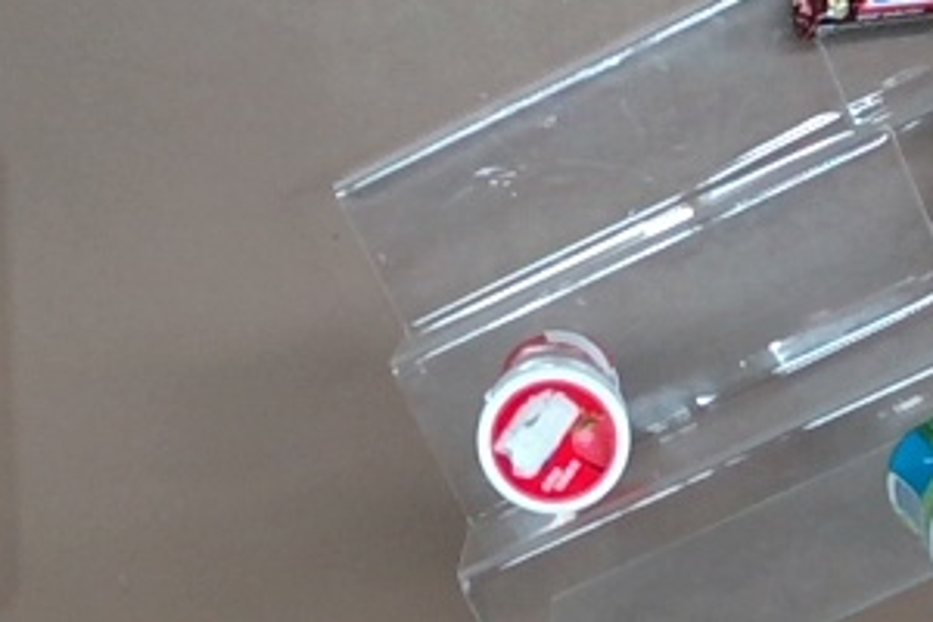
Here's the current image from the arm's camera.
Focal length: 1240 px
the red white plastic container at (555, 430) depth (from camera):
40.3cm
